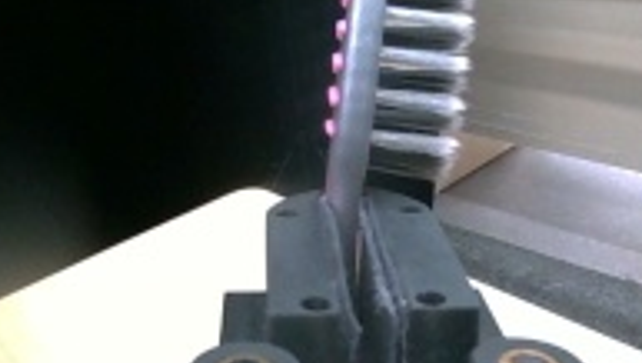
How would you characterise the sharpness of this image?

Somewhat blurry and low in detail.

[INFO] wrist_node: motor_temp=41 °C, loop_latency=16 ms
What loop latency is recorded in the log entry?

The recorded loop latency is 16 ms.

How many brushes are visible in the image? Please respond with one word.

One

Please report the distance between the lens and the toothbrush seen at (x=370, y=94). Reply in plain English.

Seen from the camera, the toothbrush seen at (x=370, y=94) lies at a depth of 3.9 inches.

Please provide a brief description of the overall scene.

A black gripper holds a grey-backed brush upright, with pale bristle tufts on one side and small pink bumps on the other. Beneath the gripper is a pale surface, and the background is very dark on the left, with grey and brown surfaces on the right.

